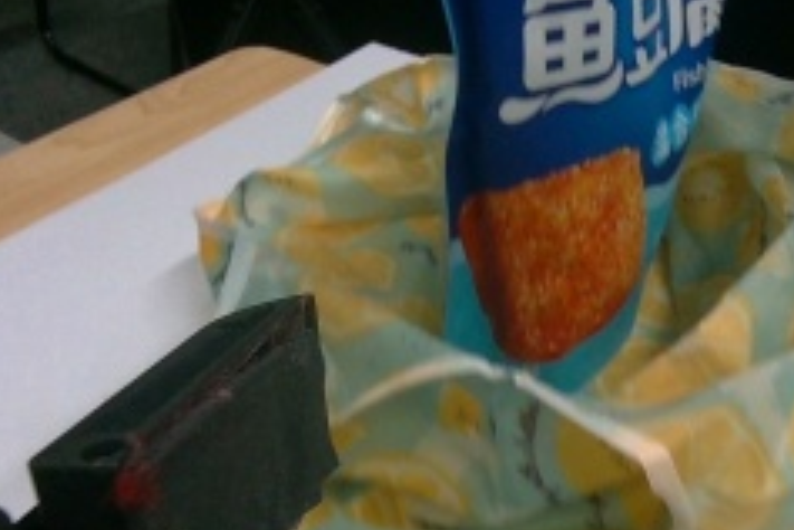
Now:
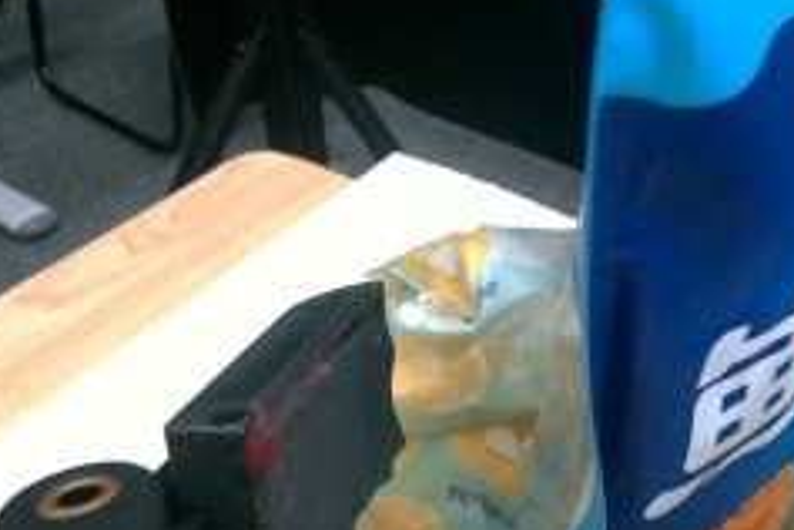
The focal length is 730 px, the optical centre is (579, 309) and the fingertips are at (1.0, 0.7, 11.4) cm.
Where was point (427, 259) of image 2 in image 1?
[390, 90]
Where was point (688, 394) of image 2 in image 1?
[517, 8]
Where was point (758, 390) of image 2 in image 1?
[574, 39]
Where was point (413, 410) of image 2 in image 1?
[376, 192]
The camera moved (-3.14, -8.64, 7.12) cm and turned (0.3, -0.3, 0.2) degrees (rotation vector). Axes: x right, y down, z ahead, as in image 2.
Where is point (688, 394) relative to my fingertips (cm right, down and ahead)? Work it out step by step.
In image 1: (517, 8)
Lens distortion: small
Without the rotation = (517, 8) rotated by (-0.3, 0.3, -0.2) degrees = (520, 13)
Shift in y = 13 − 394 = -381 px
Pixels from centre = 13 − 309 = -296 px
Depth = (focal length × move down − pixels from centre × move ahead) / shift = (730 × (-8.64) − (-296) × 7.12) / (-381) = (-6307.2 − (-2107.52)) / (-381) = -4199.68 / (-381) = 11.0 cm
Right of the camera = (x − centre x) × depth / focal length = (688 − 579) × 11.0 / 730 = 1.6 cm
Down from the camera = (y − centre y) × depth / focal length = (394 − 309) × 11.0 / 730 = 1.3 cm
From the fingertips = (right, down, depth) − fingertips = (1.6, 1.3, 11.0) − (1.0, 0.7, 11.4) = (0.6, 0.6, -0.4) cm
Between the fingers? yes
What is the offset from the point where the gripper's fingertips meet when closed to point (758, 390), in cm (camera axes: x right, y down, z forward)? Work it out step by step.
In image 1: (574, 39)
Lens distortion: small
Without the rotation = (574, 39) rotated by (-0.3, 0.3, -0.2) degrees = (577, 43)
Shift in y = 43 − 390 = -347 px
Pixels from centre = 43 − 309 = -266 px
Depth = (focal length × move down − pixels from centre × move ahead) / shift = (730 × (-8.64) − (-266) × 7.12) / (-347) = (-6307.2 − (-1893.92)) / (-347) = -4413.28 / (-347) = 12.7 cm
Right of the camera = (x − centre x) × depth / focal length = (758 − 579) × 12.7 / 730 = 3.1 cm
Down from the camera = (y − centre y) × depth / focal length = (390 − 309) × 12.7 / 730 = 1.4 cm
From the fingertips = (right, down, depth) − fingertips = (3.1, 1.4, 12.7) − (1.0, 0.7, 11.4) = (2.1, 0.7, 1.3) cm
Between the fingers? maybe
